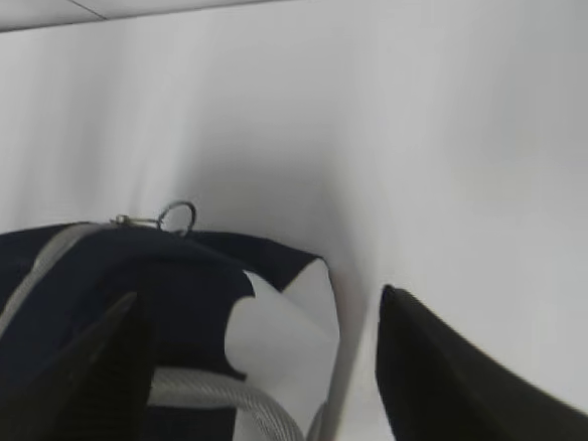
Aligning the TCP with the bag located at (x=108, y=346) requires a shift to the left.
